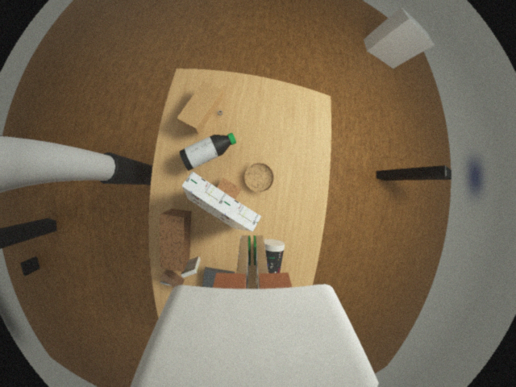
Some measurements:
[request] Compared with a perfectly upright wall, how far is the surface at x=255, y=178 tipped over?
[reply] 90°
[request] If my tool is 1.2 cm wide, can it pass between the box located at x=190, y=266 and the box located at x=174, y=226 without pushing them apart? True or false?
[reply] false
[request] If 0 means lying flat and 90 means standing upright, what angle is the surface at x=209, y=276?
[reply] 0°
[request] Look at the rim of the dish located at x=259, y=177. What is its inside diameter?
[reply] 7.5 cm
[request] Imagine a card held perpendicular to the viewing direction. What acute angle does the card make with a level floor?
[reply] 11°
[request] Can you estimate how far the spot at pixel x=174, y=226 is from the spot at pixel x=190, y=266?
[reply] 11.8 cm
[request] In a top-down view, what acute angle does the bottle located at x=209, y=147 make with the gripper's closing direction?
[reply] 25°
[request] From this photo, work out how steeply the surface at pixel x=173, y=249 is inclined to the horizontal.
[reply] 0°
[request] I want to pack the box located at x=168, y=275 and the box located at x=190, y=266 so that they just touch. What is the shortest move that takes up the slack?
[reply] 5.2 cm
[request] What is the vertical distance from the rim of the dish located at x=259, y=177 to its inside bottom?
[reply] 1.0 cm
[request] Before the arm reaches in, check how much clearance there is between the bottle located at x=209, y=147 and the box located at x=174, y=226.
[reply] 10.1 cm
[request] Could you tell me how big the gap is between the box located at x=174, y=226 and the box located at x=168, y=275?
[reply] 4.4 cm
